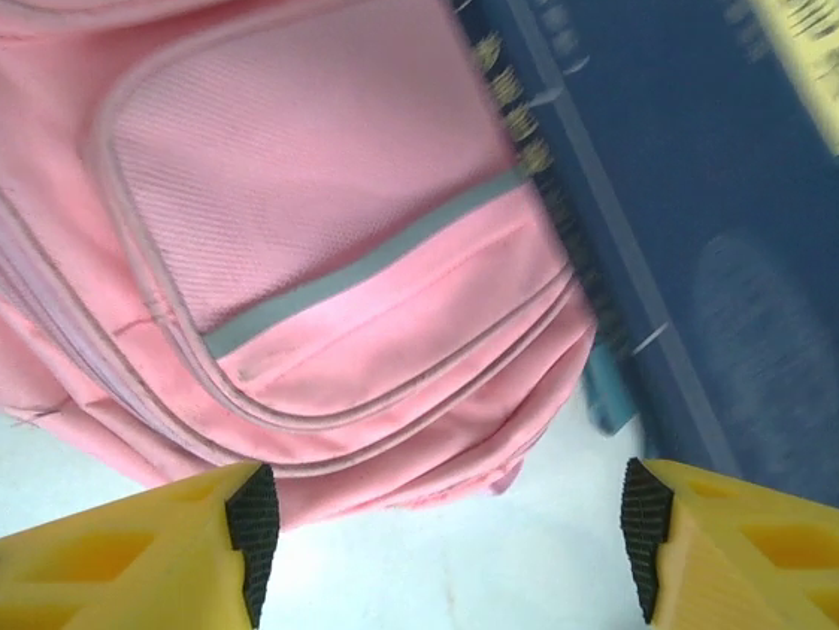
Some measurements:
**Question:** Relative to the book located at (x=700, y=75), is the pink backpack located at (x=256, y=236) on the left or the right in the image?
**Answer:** Left

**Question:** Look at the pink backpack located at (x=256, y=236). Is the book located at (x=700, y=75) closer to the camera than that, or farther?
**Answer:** Closer

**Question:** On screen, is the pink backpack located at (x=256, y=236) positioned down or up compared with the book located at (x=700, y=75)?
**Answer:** Down

